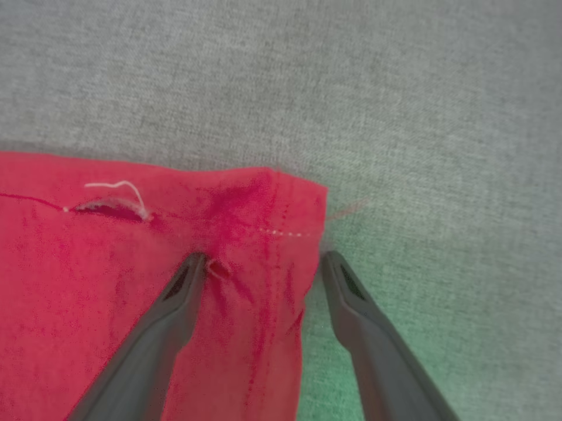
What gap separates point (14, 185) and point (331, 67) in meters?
0.127

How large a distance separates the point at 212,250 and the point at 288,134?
5.3 cm

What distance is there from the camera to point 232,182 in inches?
3.91

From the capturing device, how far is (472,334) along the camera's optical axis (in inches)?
4.46

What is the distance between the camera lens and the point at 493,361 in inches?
4.46

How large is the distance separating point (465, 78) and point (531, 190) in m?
0.053

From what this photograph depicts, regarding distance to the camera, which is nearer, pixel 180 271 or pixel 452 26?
pixel 180 271

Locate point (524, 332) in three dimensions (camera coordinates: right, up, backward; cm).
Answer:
(9.4, -4.7, -11.6)

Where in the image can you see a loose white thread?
(117,186)

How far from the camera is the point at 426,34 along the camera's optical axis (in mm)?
127

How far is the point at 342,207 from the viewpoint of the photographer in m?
0.112

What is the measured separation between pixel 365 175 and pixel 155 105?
0.280 feet

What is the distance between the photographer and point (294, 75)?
117 mm

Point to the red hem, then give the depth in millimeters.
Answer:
(29, 280), 92 millimeters

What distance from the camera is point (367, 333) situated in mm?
74

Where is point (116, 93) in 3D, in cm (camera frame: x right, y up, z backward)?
(-6.4, 4.6, -10.6)

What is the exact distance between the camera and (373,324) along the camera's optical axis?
2.98 inches
